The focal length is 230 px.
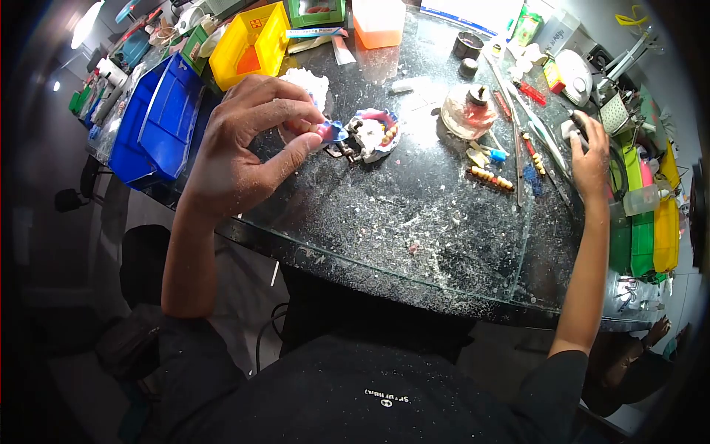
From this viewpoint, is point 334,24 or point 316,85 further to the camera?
point 334,24

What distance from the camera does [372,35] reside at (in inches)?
11.38

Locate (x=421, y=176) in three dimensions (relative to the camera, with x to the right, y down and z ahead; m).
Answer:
(0.078, -0.052, 0.285)

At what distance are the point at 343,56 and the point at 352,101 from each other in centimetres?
10.1

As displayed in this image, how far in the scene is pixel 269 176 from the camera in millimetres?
149

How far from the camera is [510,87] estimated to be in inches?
11.54

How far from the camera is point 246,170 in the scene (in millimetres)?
141

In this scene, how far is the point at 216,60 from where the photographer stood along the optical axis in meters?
0.244

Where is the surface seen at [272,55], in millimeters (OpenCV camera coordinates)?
(-150, -273, 292)

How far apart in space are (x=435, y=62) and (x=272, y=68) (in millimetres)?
280

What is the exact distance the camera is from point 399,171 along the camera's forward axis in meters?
0.287

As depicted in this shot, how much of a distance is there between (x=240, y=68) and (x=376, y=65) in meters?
0.240

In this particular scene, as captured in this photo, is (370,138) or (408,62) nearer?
(370,138)

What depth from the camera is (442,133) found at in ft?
0.966

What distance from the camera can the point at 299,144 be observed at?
162 mm

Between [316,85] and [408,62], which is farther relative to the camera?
[408,62]

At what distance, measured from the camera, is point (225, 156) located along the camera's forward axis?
12.2cm

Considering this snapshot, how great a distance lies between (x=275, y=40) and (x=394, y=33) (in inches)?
8.02

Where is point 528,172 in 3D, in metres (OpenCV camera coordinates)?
(0.261, -0.070, 0.280)

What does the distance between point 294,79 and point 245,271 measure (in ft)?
3.343

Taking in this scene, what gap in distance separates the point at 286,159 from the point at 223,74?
288 mm
